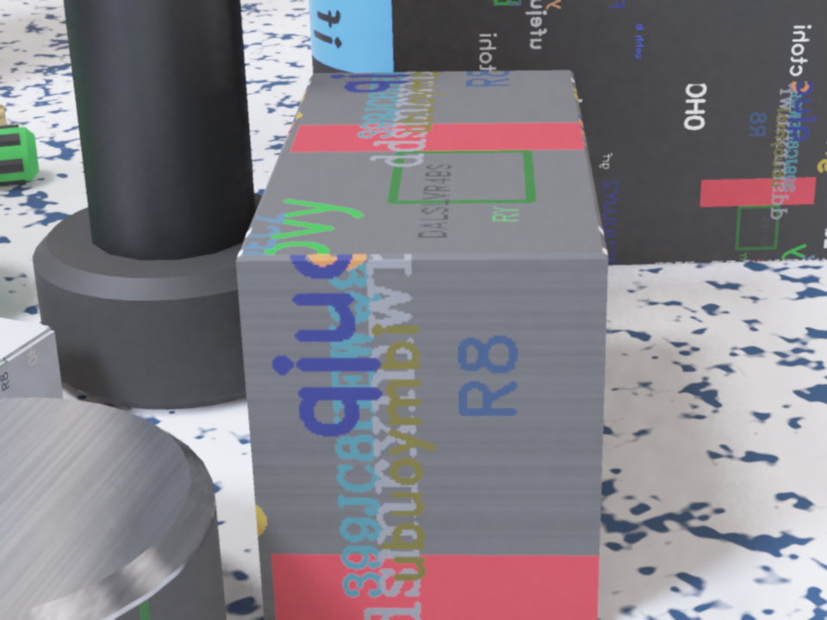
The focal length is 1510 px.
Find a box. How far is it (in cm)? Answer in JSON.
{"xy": [428, 351], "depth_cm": 26.2}
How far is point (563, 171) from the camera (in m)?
0.293
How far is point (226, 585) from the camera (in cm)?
30.0
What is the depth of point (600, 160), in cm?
43.3
